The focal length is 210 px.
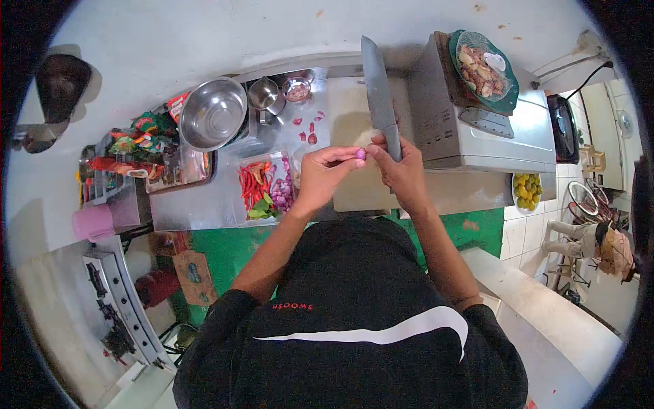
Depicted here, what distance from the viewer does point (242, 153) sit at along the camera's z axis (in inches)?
25.15

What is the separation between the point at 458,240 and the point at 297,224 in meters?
1.471

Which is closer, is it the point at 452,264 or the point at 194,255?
the point at 452,264

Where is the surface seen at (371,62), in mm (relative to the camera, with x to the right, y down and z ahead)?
(74, -239, 279)

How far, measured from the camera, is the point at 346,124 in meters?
0.650

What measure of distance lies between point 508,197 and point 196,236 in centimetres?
193.8

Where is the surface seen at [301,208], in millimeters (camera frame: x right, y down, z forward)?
(-43, -1, 355)

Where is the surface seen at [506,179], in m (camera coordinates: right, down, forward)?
(0.706, -0.116, 0.597)

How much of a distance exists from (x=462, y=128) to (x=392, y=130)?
18.1 centimetres

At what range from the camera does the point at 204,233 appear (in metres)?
1.395

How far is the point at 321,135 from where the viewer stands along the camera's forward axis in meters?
0.639

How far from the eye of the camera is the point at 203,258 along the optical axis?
1.467 meters

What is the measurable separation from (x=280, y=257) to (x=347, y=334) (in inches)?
8.56

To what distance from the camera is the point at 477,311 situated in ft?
0.838

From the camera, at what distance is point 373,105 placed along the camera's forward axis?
319 mm

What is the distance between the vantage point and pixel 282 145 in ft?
2.107

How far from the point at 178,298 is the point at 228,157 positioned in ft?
6.517

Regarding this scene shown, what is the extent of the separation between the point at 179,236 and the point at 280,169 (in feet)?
4.326

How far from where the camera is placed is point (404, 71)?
1.769 feet
